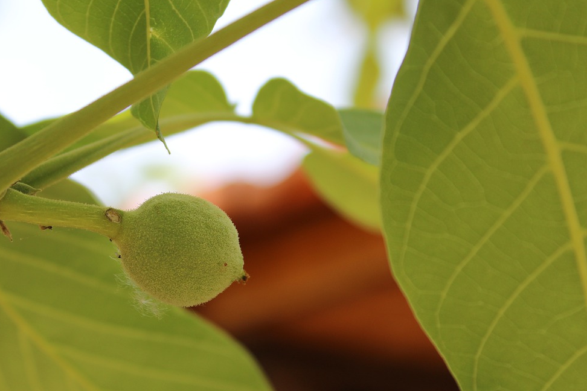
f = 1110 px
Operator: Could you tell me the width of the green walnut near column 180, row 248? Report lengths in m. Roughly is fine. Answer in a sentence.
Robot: The breadth of the green walnut near column 180, row 248 is about 0.02 m.
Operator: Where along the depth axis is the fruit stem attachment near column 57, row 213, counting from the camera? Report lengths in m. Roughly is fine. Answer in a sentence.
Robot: The estimated depth of the fruit stem attachment near column 57, row 213 from the camera is 0.16 m.
